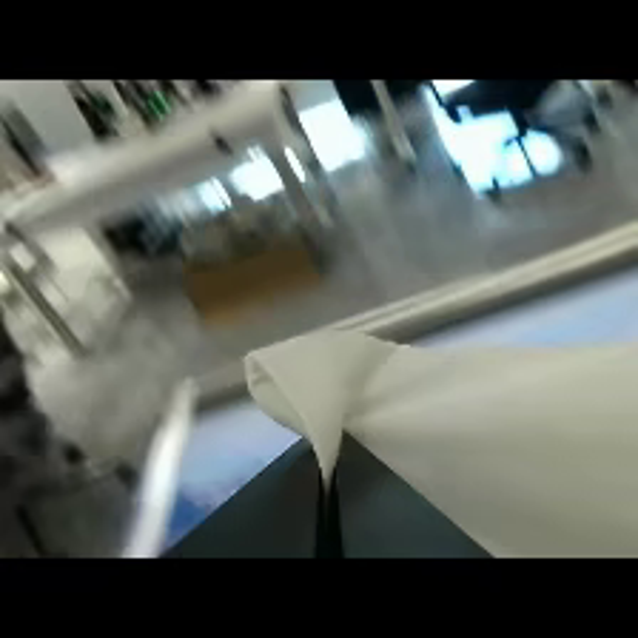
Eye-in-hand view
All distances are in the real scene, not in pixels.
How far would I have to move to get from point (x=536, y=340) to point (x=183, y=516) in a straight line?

Around 51.6 cm.

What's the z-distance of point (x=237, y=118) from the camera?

It's 208.1 cm away.

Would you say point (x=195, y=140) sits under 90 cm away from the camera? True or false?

false

